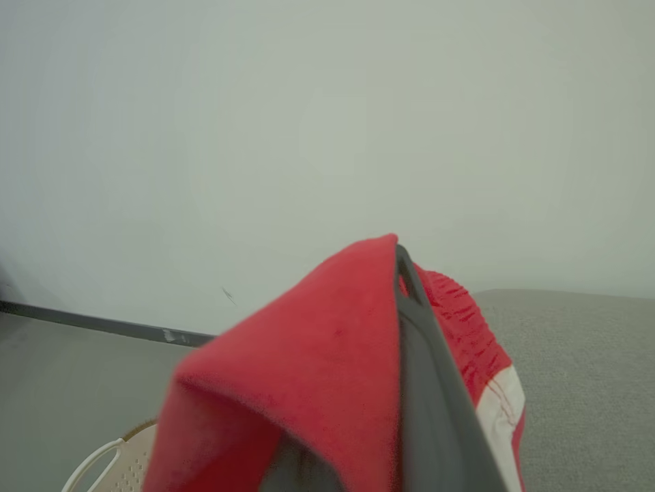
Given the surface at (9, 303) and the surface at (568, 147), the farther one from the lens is the surface at (9, 303).
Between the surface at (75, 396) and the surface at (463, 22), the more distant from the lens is the surface at (75, 396).
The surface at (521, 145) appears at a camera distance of 18.1in.
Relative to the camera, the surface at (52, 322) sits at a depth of 40.1in.
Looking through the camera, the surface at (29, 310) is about 41.1in away.
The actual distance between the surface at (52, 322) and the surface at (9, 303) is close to 6.8in.
